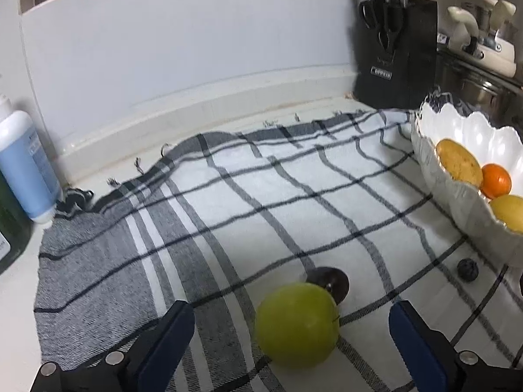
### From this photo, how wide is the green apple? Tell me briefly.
Approximately 1.7in.

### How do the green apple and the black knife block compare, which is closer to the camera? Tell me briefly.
The green apple, it seems.

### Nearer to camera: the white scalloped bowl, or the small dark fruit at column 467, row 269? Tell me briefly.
Going with the white scalloped bowl.

